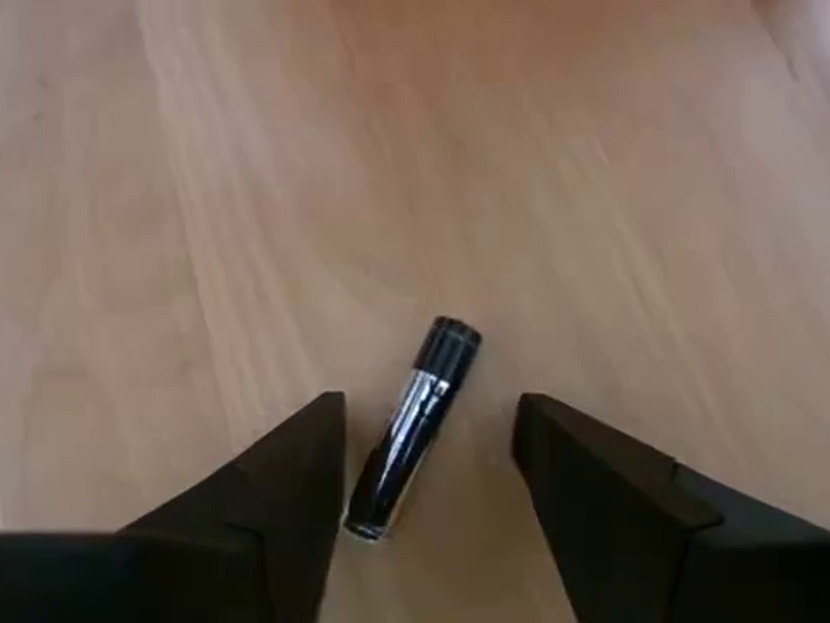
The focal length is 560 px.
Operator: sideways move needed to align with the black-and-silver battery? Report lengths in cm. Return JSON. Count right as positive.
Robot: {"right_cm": -0.8}
